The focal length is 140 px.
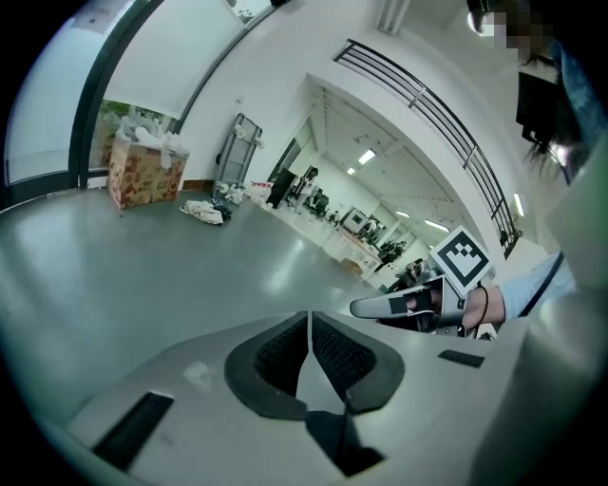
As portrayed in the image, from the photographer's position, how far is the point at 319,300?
1394mm

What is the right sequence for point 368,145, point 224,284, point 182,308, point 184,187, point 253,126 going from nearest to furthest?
point 182,308 → point 224,284 → point 184,187 → point 253,126 → point 368,145

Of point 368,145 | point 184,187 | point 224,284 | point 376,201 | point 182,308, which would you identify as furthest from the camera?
point 376,201

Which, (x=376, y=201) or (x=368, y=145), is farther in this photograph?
(x=376, y=201)

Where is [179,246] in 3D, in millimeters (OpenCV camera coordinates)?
(-939, 20, 845)

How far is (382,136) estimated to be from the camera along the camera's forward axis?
8.755ft

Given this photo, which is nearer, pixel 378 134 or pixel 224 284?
pixel 224 284

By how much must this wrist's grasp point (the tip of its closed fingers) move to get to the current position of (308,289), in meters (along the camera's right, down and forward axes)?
(0.001, 0.421, 1.342)

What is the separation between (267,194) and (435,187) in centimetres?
447.6

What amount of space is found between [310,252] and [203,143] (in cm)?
209.4

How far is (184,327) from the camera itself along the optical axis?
0.519 m

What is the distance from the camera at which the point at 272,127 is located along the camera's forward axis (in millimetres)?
2155

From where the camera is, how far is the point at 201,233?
111.0cm

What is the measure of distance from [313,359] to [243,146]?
2.575m

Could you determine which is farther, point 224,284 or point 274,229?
point 274,229

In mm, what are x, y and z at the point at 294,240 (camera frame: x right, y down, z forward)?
(-205, -48, 2342)

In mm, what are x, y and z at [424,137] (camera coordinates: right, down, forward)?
(2020, -1849, 1723)

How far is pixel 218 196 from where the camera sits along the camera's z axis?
5.745 feet

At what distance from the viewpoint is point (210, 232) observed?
1.205 metres

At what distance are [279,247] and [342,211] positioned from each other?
5527 mm

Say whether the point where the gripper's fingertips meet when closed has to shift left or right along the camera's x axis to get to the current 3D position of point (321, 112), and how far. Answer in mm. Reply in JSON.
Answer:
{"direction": "right", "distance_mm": 398}

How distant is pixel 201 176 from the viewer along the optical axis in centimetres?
153.6

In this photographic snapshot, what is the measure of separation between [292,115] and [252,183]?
5.523 feet

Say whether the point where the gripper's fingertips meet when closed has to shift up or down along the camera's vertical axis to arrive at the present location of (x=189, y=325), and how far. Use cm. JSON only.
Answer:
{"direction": "down", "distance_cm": 35.7}

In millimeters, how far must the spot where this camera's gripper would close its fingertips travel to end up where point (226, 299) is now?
923

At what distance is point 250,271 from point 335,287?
1.162 m

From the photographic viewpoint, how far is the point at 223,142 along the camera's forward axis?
1.484 metres
